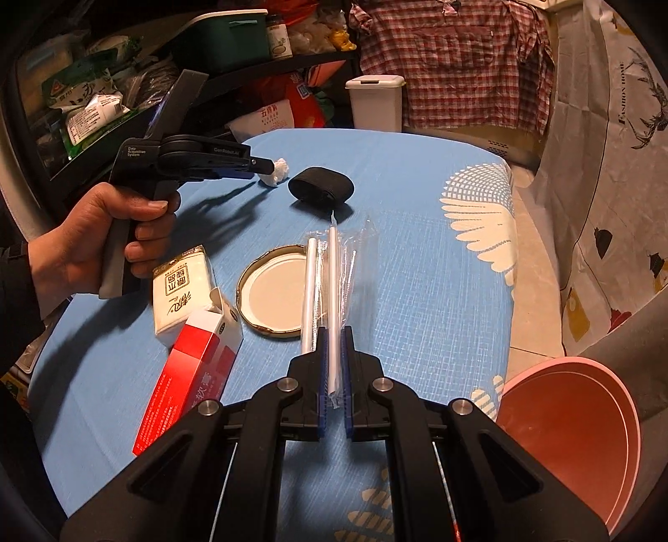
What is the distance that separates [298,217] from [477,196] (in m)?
0.191

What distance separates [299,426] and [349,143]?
0.385 meters

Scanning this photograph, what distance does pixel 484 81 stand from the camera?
0.649 meters

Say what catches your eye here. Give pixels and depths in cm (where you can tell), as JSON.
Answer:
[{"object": "white tissue pack", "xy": [181, 292], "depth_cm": 16.4}, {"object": "white lidded bin", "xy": [375, 104], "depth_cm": 77.1}, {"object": "black elastic band roll", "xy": [321, 187]}, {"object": "gold-rimmed jar lid", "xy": [273, 292], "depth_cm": 18.5}, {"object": "pink bin", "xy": [584, 433]}, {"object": "red-white carton", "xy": [192, 375], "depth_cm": 11.4}]

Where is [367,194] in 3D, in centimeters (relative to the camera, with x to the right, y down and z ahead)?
(3.5, -8.3, 25.8)

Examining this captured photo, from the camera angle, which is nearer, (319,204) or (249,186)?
(319,204)

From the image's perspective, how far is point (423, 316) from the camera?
158mm

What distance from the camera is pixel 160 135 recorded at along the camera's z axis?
0.494ft

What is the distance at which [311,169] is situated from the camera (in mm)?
234

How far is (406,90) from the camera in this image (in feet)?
2.717

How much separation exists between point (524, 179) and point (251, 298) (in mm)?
1138

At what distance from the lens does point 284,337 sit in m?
0.160

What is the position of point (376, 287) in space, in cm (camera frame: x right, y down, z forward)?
(3.0, 1.0, 17.9)

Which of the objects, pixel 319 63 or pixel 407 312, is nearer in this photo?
pixel 407 312

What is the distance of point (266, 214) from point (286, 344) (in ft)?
0.495

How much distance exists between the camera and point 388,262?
0.192 m

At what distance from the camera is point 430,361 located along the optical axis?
13.7 cm

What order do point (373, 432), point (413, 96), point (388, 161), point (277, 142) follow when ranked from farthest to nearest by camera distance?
point (413, 96) → point (277, 142) → point (388, 161) → point (373, 432)
